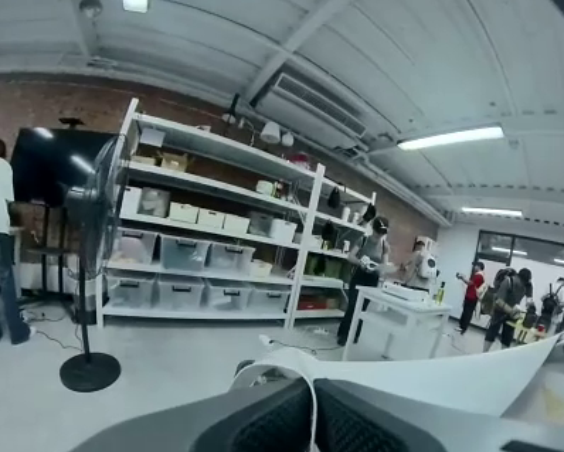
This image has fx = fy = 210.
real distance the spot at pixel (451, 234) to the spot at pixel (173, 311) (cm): 635
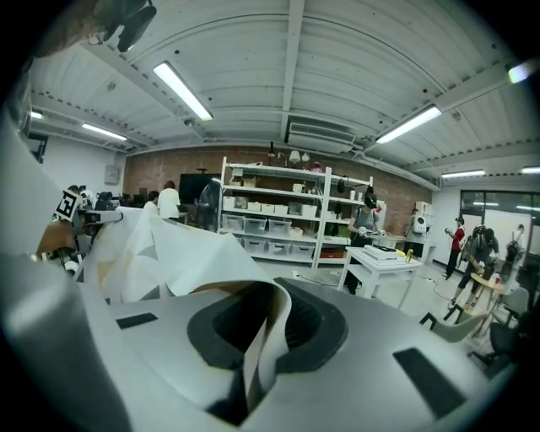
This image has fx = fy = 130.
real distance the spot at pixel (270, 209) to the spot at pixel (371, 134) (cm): 253
